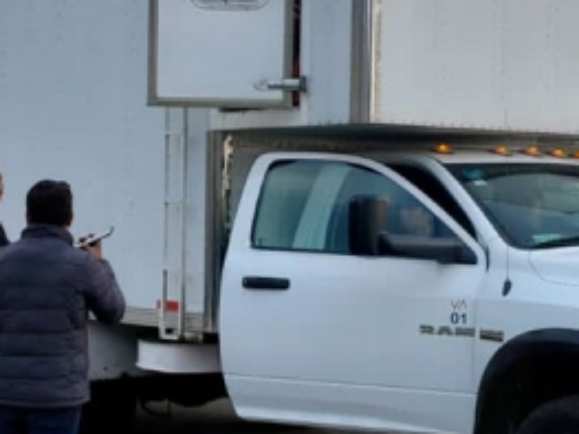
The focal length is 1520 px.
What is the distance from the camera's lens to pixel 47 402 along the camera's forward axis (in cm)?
615

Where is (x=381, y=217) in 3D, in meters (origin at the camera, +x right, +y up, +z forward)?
(0.47, 0.00, 7.68)

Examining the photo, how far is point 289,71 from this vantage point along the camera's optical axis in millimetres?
8094

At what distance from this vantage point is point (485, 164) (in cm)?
790

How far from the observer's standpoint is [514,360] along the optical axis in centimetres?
688

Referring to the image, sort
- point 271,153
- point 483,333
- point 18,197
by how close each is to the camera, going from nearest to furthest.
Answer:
point 483,333 → point 271,153 → point 18,197

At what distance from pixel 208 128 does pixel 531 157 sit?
1853 millimetres

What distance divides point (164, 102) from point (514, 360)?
102 inches

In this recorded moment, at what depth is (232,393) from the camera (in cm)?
818

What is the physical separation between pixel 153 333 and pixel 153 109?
4.47 feet

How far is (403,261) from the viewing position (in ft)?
24.6

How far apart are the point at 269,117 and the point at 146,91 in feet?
3.28

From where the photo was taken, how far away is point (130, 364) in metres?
9.47

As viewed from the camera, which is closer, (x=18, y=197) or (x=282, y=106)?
(x=282, y=106)

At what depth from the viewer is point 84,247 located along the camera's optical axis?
6.70m

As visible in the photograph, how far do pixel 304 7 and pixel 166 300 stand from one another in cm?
195

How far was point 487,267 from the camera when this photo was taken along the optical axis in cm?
718

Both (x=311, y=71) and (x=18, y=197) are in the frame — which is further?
(x=18, y=197)

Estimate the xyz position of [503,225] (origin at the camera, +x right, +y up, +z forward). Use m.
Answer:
(1.04, -0.04, 7.34)

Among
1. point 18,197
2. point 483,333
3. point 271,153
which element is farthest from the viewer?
point 18,197

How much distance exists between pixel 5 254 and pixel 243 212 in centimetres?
229

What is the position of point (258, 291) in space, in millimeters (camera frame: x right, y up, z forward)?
(-162, -395, 8035)
